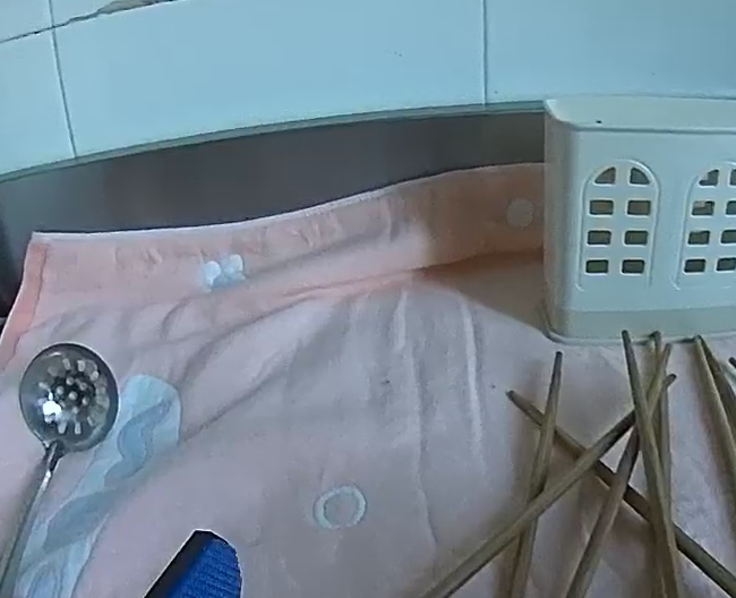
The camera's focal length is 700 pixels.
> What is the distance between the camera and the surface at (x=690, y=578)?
Roughly 25.8 centimetres.
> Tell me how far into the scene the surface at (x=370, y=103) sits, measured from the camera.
Depth: 51.8 centimetres.
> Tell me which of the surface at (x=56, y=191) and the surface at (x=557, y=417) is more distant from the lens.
Looks like the surface at (x=56, y=191).
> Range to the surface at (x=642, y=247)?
I'd estimate 39.0 centimetres.
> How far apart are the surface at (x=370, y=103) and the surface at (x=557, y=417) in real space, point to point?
Looks like 28.2 centimetres.
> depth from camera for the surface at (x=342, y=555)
30.1 centimetres, roughly.
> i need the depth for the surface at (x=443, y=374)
It's about 41.1 centimetres away.
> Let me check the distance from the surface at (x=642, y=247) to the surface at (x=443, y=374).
Best guess: 14.1 centimetres.
